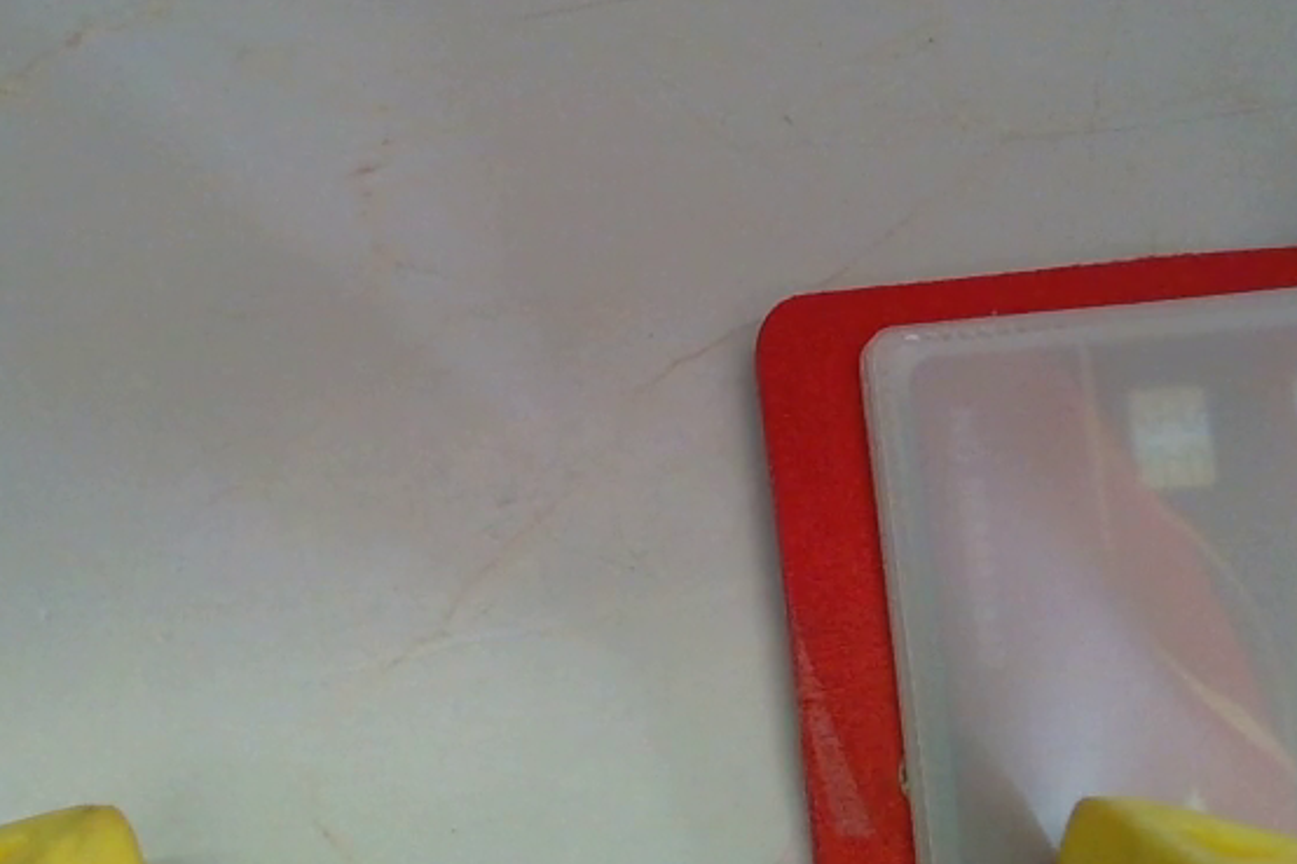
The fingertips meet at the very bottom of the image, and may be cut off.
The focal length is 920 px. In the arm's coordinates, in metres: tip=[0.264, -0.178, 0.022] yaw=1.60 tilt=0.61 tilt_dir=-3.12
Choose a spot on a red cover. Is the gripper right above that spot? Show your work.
Red cover: pixel (815, 336)
Going straight down, the gripper lands at: (594, 834)
Error right in the image ≈ 0.027 m
Error up in the image ≈ 0.056 m
Image right, in the arm's axes = (cos(yaw), sin(yaw)) = (cos(1.60), sin(1.60)) = (-0.029, 1.000)
Image up, in the arm's axes = (-sin(yaw), cos(yaw)) = (-1.000, -0.029)
Move = error right · image right + error up · image up = 0.027 · (-0.029, 1.000) + 0.056 · (-1.000, -0.029) = (-0.057, 0.025) m
Target = tip + move = (0.264, -0.178) + (-0.057, 0.025) = (0.207, -0.153) m
Length of the move = √((-0.057)² + 0.025²) = 0.062 m
Lined up (within 0.02 m)? 0.062 ≥ 0.02, so no
